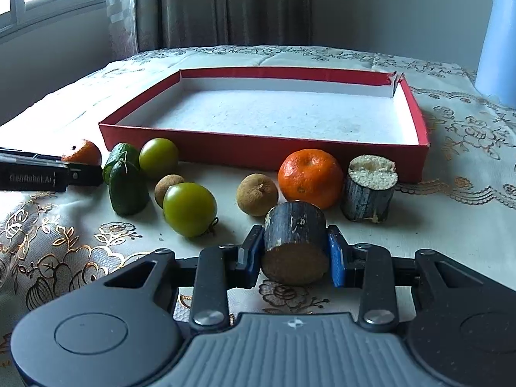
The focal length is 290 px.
Would you need to add to the blue kettle's x-coordinate to reach the centre's x?
no
If the dark cut sugarcane stub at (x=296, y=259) were turned to face the blue kettle, would it be facing to the left or right in the photo?
right
In image coordinates where y increases downward, which object has the smaller y value: the dark cut sugarcane stub or the blue kettle?
the blue kettle
Picture a shutter sliding down over the image from the top. Which gets covered first: the dark cut sugarcane stub or the blue kettle?
the blue kettle
